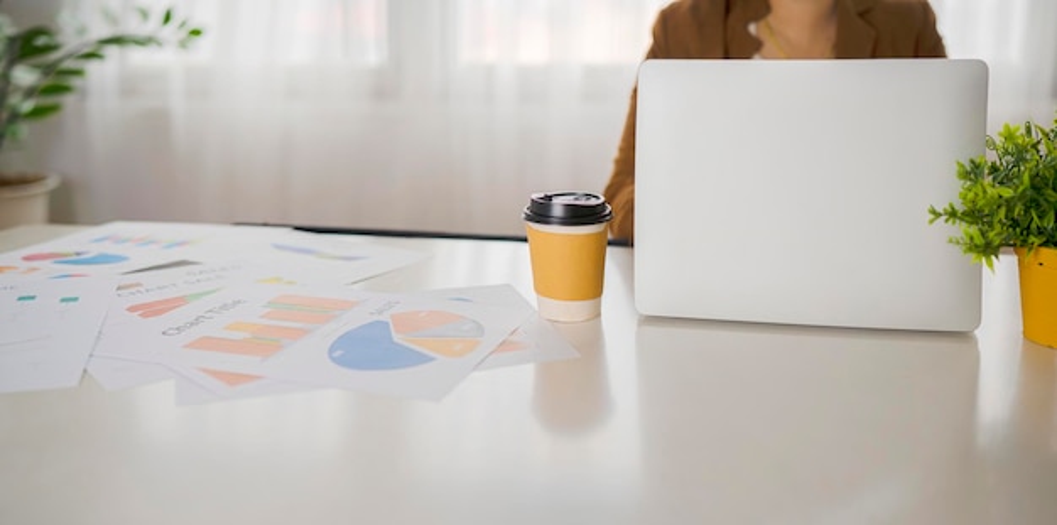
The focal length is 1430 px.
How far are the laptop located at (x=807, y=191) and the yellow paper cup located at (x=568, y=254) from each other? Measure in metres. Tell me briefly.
Close to 0.2 metres.

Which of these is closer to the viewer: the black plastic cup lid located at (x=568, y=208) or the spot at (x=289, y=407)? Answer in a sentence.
The spot at (x=289, y=407) is closer.

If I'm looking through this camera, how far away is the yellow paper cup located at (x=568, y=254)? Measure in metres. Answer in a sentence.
The depth is 1.3 metres.

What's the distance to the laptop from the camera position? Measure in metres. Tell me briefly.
Estimated at 1.3 metres.

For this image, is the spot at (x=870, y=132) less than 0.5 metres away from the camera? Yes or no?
No

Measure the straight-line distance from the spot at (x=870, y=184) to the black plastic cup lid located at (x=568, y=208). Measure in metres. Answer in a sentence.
I get 0.3 metres.

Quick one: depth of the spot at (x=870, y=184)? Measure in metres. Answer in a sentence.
I'd estimate 1.3 metres.

